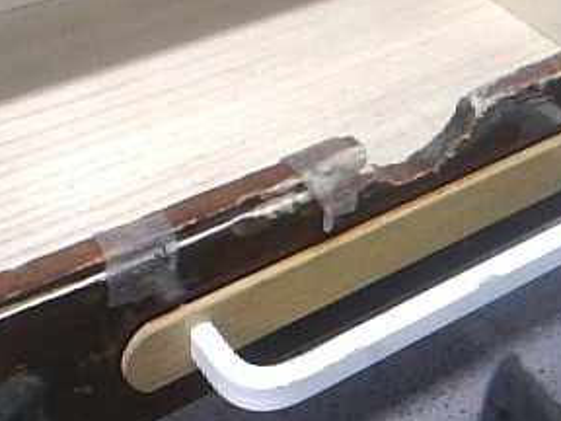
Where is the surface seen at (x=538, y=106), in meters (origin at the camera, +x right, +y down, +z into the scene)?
(0.081, -0.033, 0.300)

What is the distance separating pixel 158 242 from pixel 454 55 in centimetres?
22.4

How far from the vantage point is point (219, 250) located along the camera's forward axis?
0.256 metres

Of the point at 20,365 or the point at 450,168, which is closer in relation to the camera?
the point at 20,365

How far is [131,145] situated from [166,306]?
13.2 centimetres

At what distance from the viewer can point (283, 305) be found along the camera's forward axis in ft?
0.923

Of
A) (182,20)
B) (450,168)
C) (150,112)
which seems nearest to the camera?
(450,168)

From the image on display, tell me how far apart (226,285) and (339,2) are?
0.226 metres

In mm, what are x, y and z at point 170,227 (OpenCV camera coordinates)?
(-28, 4, 245)

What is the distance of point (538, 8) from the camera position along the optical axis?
0.432m

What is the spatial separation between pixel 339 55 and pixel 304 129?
2.20 inches

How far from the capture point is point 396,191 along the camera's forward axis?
28.4 centimetres

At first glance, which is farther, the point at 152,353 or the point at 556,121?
the point at 556,121

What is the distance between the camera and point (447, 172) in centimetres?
29.4

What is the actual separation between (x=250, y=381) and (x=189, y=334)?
2.4 centimetres

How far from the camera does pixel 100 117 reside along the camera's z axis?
389mm

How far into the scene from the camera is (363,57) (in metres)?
0.422

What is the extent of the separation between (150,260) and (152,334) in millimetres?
26

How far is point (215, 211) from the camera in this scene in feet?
0.822

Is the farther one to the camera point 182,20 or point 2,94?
point 182,20

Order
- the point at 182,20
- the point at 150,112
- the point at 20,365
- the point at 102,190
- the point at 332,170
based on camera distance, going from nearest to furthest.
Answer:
the point at 20,365 → the point at 332,170 → the point at 102,190 → the point at 150,112 → the point at 182,20

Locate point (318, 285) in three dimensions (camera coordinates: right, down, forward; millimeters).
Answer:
(11, 22, 285)

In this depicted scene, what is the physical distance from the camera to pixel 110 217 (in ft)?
1.129
